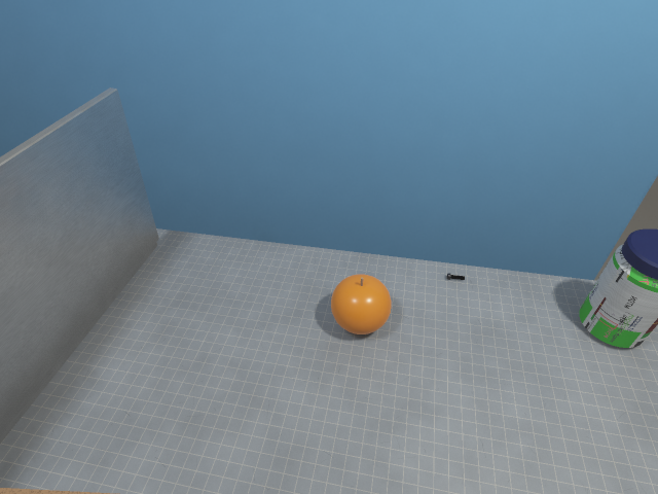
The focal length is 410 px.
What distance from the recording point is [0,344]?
0.325m

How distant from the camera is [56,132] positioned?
333 millimetres

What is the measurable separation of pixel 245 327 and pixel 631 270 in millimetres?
368

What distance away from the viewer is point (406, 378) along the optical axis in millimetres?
384

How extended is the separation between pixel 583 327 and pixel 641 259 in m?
0.108

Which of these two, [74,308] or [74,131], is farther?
[74,308]

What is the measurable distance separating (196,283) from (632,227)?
186.5 cm

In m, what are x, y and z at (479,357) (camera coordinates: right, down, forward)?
(0.148, 0.109, 0.398)

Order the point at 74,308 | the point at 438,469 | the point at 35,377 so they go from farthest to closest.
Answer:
the point at 74,308, the point at 35,377, the point at 438,469

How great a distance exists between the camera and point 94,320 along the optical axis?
1.431 ft

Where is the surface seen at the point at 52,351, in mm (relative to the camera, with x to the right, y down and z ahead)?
(-262, 99, 385)

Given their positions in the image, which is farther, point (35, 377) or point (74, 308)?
point (74, 308)

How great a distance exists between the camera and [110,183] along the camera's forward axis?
1.354 ft

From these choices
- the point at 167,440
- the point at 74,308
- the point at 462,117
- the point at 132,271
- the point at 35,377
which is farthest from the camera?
the point at 462,117

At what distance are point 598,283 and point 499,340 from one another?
0.108m

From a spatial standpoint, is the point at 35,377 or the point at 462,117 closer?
the point at 35,377

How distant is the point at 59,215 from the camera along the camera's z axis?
0.356 meters

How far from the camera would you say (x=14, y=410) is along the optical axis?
35.5cm

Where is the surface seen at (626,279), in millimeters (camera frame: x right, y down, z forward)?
(261, 28, 356)

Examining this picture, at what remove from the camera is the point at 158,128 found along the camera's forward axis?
0.699 meters

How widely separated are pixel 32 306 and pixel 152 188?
48.8 centimetres

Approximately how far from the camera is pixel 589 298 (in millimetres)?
407

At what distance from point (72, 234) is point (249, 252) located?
19.8 cm
